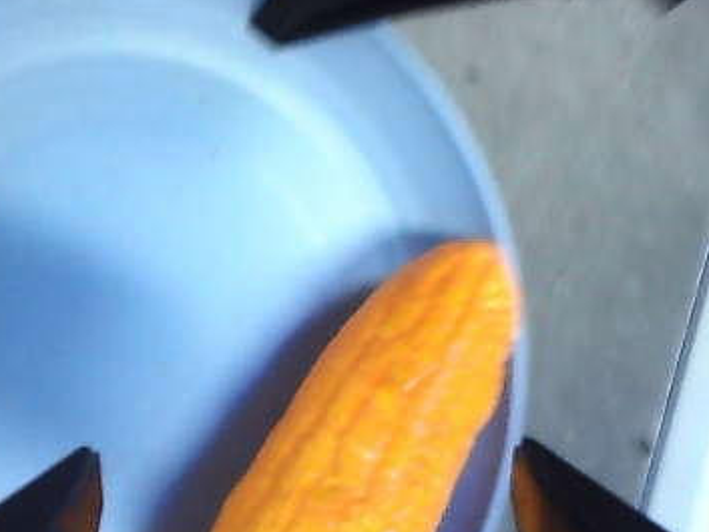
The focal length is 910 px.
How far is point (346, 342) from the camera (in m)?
0.241
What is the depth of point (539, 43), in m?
0.400
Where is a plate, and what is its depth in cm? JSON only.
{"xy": [15, 270], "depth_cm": 24.2}
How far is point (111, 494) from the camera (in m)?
0.248
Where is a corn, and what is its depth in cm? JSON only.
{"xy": [346, 492], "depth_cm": 21.8}
